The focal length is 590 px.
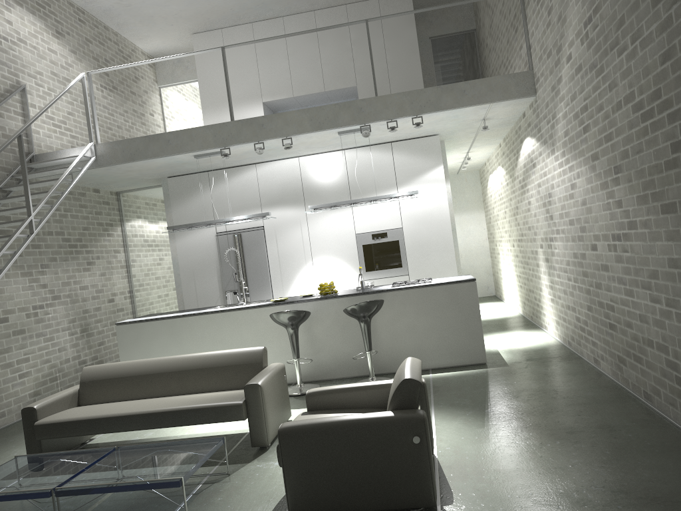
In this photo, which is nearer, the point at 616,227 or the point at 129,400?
the point at 616,227

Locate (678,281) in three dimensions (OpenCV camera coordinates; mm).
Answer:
(2111, 160, 3681)

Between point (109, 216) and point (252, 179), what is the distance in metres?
2.57

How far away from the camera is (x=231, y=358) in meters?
5.35

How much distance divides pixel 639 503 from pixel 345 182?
6.40 m

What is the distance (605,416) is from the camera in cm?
438

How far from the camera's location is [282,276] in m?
8.93

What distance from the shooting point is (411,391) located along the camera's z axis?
332cm

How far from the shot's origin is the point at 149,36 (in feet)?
36.6

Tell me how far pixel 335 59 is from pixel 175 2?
293 cm

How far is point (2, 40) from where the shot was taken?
7591 mm

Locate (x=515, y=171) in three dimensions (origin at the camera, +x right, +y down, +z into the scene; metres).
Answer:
(2.69, -1.29, 9.08)

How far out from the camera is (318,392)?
13.3ft

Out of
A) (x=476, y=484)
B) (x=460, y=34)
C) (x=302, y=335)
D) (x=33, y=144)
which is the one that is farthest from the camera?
(x=460, y=34)

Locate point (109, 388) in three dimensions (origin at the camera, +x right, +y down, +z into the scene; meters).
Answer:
(-2.14, 1.23, 5.45)

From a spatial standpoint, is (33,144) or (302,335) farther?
(33,144)

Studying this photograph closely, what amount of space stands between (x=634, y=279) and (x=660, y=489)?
180 cm

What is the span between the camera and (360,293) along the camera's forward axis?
22.5ft

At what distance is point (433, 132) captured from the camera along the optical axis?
8.43 meters

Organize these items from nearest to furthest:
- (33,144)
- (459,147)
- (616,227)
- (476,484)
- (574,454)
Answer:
(476,484) → (574,454) → (616,227) → (33,144) → (459,147)

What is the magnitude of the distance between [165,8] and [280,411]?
7856 mm

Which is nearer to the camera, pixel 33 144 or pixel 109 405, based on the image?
pixel 109 405

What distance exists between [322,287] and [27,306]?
3711 millimetres
